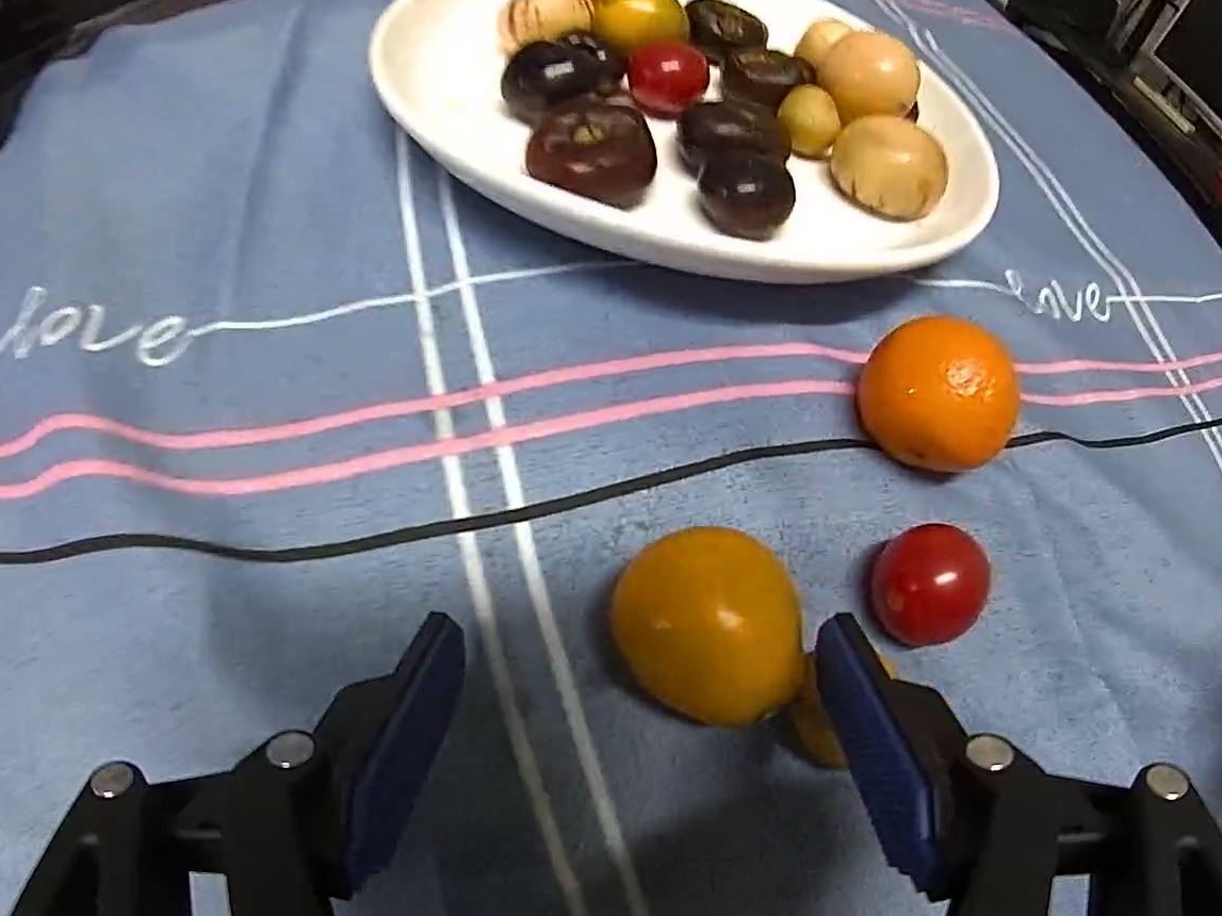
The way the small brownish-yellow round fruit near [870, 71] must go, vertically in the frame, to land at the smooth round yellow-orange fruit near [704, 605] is down.
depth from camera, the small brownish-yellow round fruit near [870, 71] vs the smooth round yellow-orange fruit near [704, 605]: farther
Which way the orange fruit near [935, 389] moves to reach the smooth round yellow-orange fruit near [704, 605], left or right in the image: left.
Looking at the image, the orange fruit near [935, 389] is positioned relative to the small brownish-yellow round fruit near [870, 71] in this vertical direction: down.
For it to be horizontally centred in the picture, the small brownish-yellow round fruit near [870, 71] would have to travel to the left.
